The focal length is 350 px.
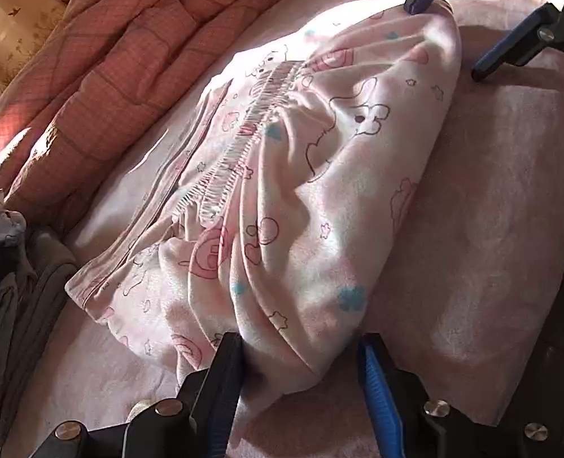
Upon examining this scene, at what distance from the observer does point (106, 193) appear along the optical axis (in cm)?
44.2

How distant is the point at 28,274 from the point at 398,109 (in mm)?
402

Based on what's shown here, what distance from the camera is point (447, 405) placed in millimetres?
71

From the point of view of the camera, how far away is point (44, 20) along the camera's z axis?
924 mm

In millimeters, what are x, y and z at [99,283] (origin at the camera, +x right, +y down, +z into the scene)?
(-139, 39, 236)

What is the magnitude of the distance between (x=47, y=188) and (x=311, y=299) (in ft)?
1.666

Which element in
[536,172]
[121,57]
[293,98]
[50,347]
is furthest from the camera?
[121,57]

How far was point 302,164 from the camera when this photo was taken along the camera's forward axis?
14.3cm

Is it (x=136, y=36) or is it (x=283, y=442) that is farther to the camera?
(x=136, y=36)

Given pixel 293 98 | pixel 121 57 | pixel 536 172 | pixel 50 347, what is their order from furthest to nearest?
pixel 121 57, pixel 50 347, pixel 293 98, pixel 536 172

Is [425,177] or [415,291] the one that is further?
[425,177]

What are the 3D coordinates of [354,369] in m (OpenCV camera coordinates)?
(0.026, 0.051, 0.117)

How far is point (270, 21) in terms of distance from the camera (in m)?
0.457

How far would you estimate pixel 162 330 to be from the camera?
167mm

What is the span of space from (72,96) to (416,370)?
57.1cm

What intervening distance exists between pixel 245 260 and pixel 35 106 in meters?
0.597

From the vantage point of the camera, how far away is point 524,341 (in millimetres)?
93

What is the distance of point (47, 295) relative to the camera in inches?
12.69

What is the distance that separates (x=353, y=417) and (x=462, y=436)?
0.179ft

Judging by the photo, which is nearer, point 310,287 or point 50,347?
point 310,287

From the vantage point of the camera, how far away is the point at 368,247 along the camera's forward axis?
115mm

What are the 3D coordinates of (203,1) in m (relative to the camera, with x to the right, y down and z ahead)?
(-0.144, -0.412, 0.518)

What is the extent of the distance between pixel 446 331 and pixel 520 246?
4.2cm
